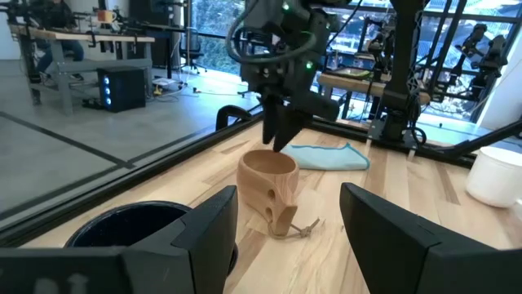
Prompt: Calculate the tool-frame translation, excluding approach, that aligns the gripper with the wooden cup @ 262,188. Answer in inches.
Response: It's 0.5 in to the left and 4.6 in down.

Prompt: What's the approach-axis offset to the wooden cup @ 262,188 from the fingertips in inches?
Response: Approx. 8.8 in.

